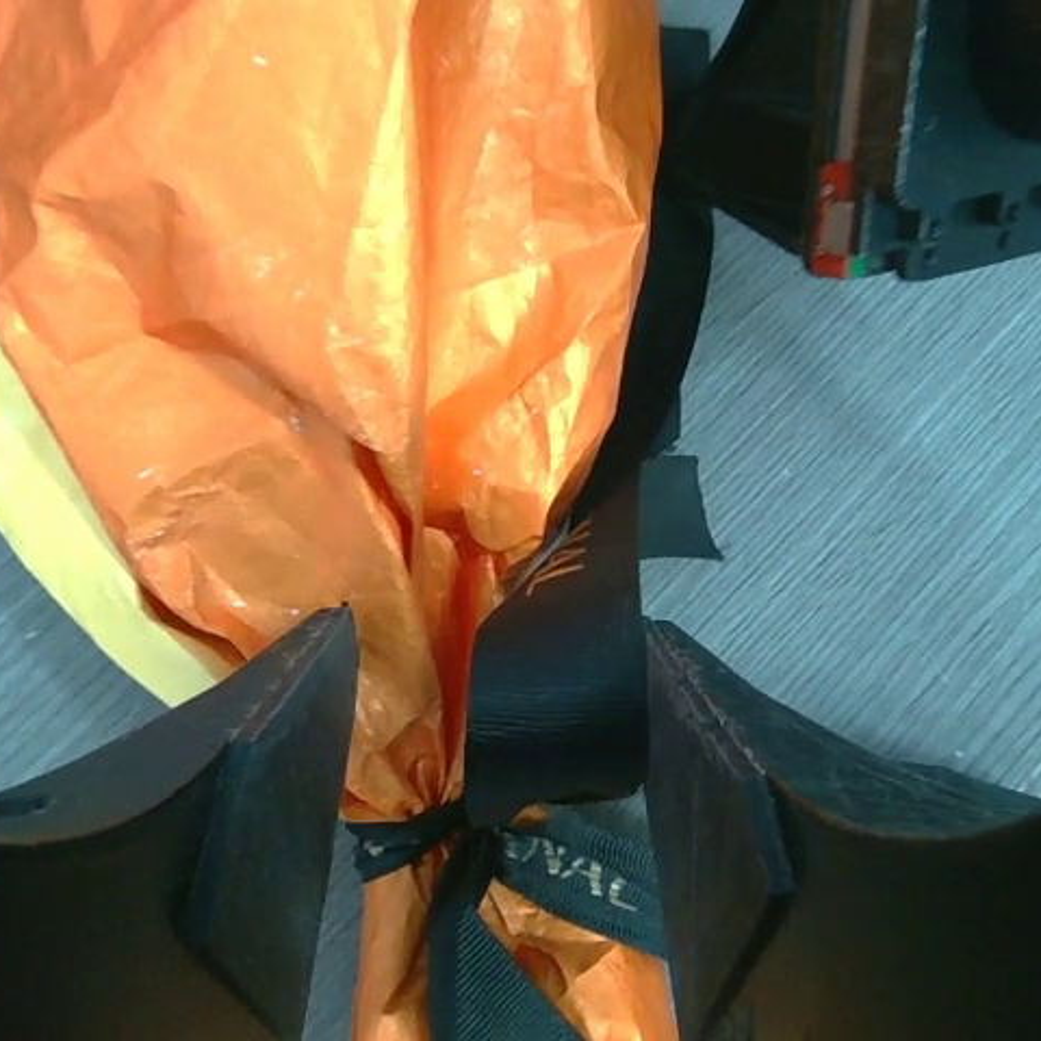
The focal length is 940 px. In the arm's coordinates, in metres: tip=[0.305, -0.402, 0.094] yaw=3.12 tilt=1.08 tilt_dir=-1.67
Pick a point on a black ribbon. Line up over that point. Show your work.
Black ribbon: pixel (556, 738)
Spot straight below the gripper: (487, 638)
Error right in the picture ≈ 0.007 m
Error up in the picture ≈ -0.015 m
Picture right, in the arm's axes = (cos(yaw), sin(yaw)) = (cos(3.12), sin(3.12)) = (-1.000, 0.022)
Picture up, in the arm's axes = (-sin(yaw), cos(yaw)) = (-0.022, -1.000)
Move = error right * picture right + error up * picture up = 0.007 * (-1.000, 0.022) + (-0.015) * (-0.022, -1.000) = (-0.007, 0.015) m
Goal = tip + move = (0.305, -0.402) + (-0.007, 0.015) = (0.298, -0.387) m
Length of the move = sqrt((-0.007)^2 + 0.015^2) = 0.017 m
Lined up to begin with (within 0.02 m)? 0.017 < 0.02, so yes
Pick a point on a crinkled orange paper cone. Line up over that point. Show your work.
Crinkled orange paper cone: pixel (306, 196)
Spot straight below the gripper: (487, 638)
Error right in the picture ≈ -0.029 m
Error up in the picture ≈ 0.054 m
Picture right, in the arm's axes = (cos(yaw), sin(yaw)) = (cos(3.12), sin(3.12)) = (-1.000, 0.022)
Picture up, in the arm's axes = (-sin(yaw), cos(yaw)) = (-0.022, -1.000)
Move = error right * picture right + error up * picture up = -0.029 * (-1.000, 0.022) + 0.054 * (-0.022, -1.000) = (0.028, -0.055) m
Goal = tip + move = (0.305, -0.402) + (0.028, -0.055) = (0.333, -0.457) m
Length of the move = sqrt(0.028^2 + (-0.055)^2) = 0.062 m
Lined up to begin with (within 0.02 m)? 0.062 >= 0.02, so no
